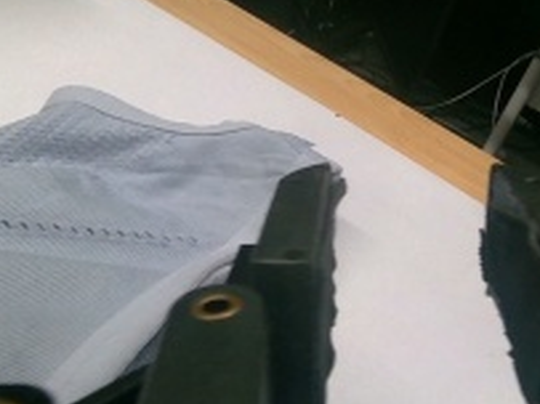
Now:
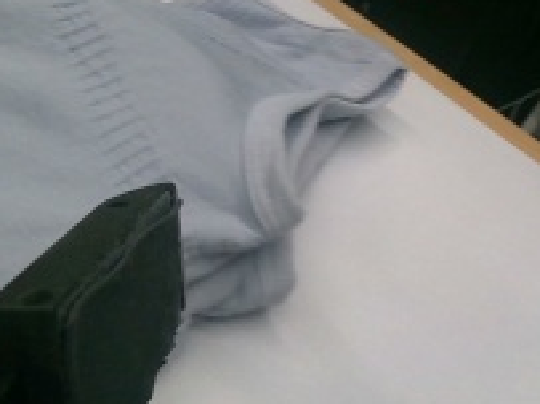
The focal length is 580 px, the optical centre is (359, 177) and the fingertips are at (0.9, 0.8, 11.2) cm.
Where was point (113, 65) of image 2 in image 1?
out of view
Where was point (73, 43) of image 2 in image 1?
out of view
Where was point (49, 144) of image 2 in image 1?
out of view
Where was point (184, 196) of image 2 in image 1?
out of view
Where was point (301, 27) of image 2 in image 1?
[177, 139]
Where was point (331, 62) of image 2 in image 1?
[226, 181]
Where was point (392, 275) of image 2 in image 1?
out of view
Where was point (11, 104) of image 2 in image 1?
out of view
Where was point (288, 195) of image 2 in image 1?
out of view
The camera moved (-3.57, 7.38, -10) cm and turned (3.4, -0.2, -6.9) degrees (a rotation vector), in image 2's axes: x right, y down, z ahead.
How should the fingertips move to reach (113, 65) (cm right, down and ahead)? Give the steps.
In image 1: out of view, so can't triangulate
Estimated depth: about 19.7 cm
Right of the camera = (x - centre x) * depth / focal length = (113 - 359) * 19.7 / 580 = -8.4 cm
Down from the camera = (y - centre y) * depth / focal length = (65 - 177) * 19.7 / 580 = -3.8 cm
Offset = (right, down, depth) - fingertips = (-8.4, -3.8, 19.7) - (0.9, 0.8, 11.2) = (-9.3, -4.6, 8.5) cm
Is that point where the fingertips would close? no
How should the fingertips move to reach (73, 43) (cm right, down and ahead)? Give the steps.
In image 1: out of view, so can't triangulate
Estimated depth: about 19.7 cm
Right of the camera = (x - centre x) * depth / focal length = (73 - 359) * 19.7 / 580 = -9.7 cm
Down from the camera = (y - centre y) * depth / focal length = (43 - 177) * 19.7 / 580 = -4.6 cm
Offset = (right, down, depth) - fingertips = (-9.7, -4.6, 19.7) - (0.9, 0.8, 11.2) = (-10.6, -5.4, 8.5) cm
Is that point where the fingertips would close? no
